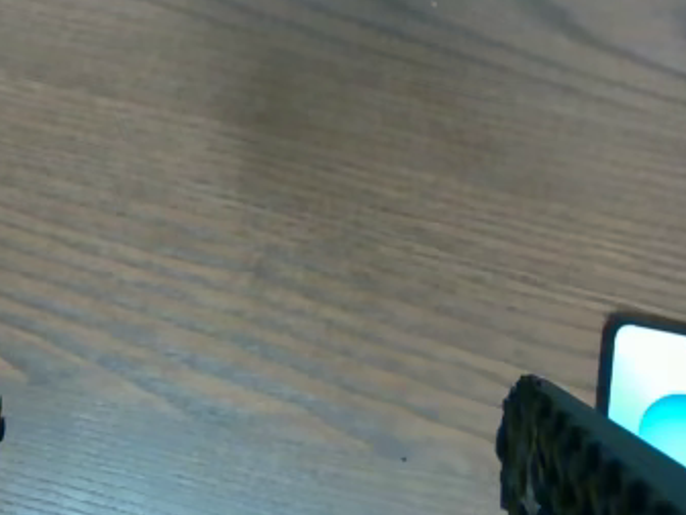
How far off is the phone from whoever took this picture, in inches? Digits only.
11.8
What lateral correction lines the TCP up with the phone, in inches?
right by 7.9
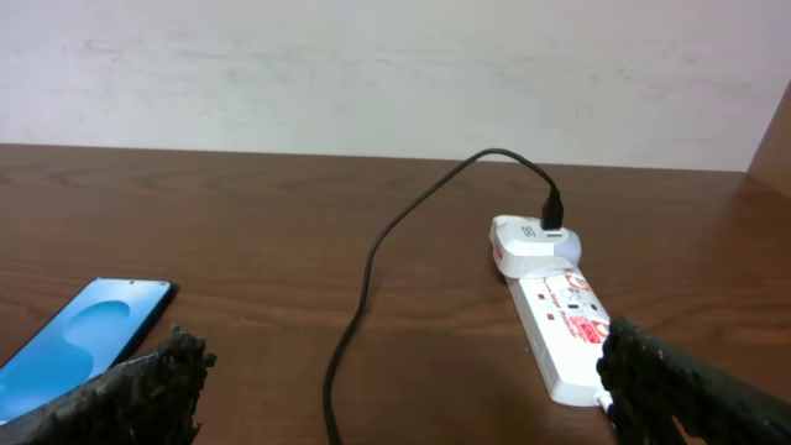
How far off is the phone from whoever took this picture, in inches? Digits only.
11.5
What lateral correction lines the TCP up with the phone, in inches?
left by 8.7
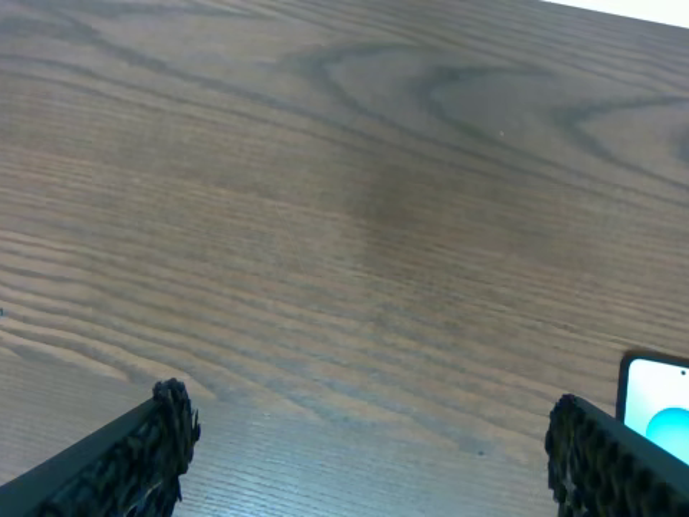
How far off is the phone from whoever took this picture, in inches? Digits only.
11.8
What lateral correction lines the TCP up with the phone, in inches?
right by 7.9
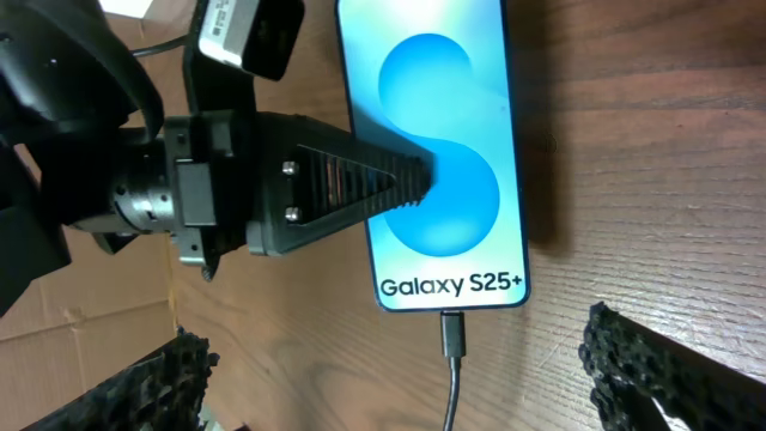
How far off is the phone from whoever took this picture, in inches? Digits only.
6.6
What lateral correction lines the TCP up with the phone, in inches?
right by 0.7
